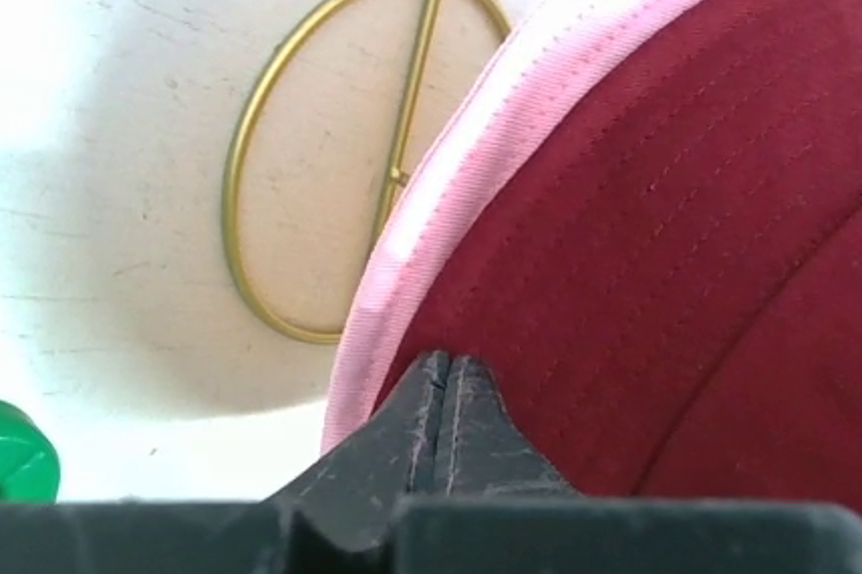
To center on the dark red hat at (782, 272), the arm must translate right.
Looking through the camera, the dark red hat at (782, 272) is about 5 in away.
